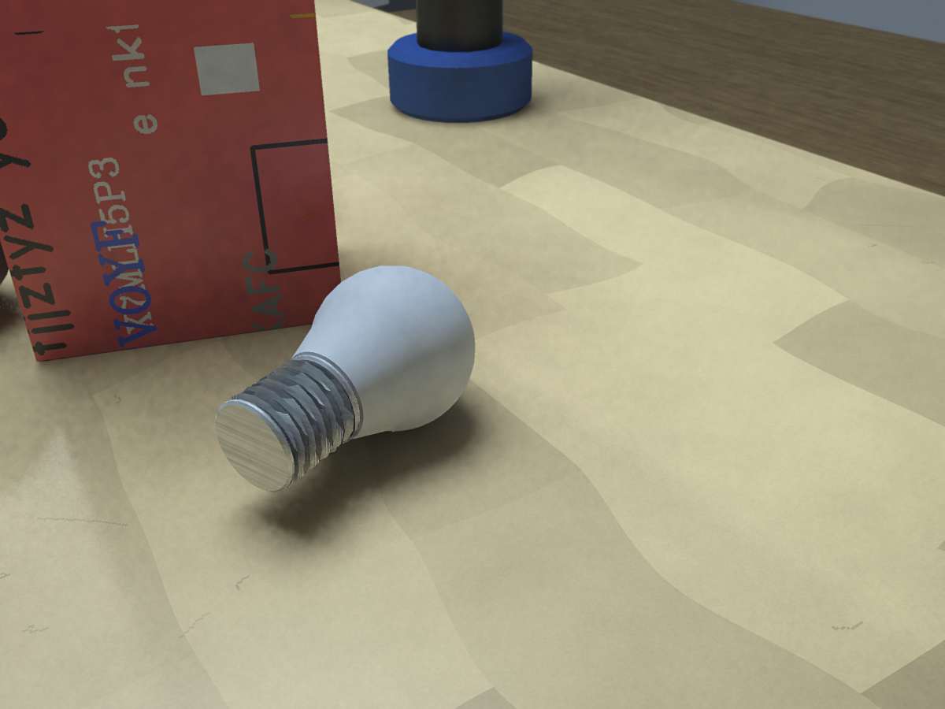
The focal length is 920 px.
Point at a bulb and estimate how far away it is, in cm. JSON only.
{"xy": [353, 376], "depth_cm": 22.9}
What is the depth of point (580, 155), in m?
0.464
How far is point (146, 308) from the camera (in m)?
0.299
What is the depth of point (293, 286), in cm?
30.8
